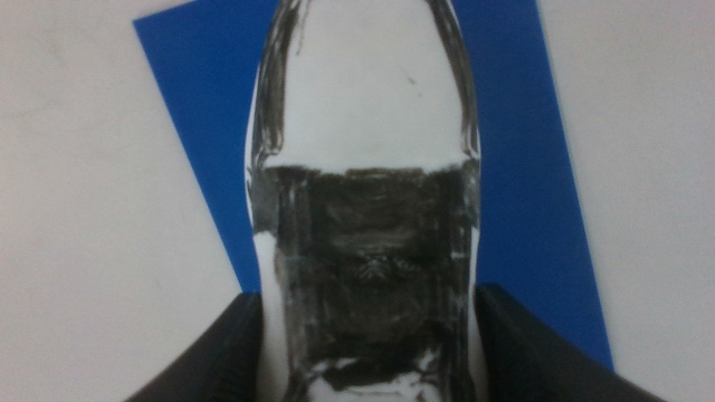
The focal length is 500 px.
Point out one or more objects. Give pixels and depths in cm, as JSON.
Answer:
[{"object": "shoe", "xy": [363, 223], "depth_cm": 9.0}]

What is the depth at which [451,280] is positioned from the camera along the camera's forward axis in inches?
3.83

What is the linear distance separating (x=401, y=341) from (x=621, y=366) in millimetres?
99

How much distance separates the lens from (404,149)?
0.092 m

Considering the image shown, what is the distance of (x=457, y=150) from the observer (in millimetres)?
94

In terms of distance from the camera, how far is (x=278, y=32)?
0.095m

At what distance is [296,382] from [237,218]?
5.6cm

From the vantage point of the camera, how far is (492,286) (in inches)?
4.90

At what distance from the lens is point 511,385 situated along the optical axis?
0.331 feet

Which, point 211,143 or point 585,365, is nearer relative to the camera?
point 585,365

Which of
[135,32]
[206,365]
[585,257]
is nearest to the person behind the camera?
[206,365]

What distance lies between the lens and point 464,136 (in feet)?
0.315

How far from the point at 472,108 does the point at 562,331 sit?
0.232 feet

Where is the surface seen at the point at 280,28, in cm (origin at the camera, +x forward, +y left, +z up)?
(9.5, 1.5, 3.3)

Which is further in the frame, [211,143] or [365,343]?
[211,143]

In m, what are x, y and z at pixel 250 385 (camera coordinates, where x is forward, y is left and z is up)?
(0.100, 0.022, -0.036)

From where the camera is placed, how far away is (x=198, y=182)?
0.128 meters
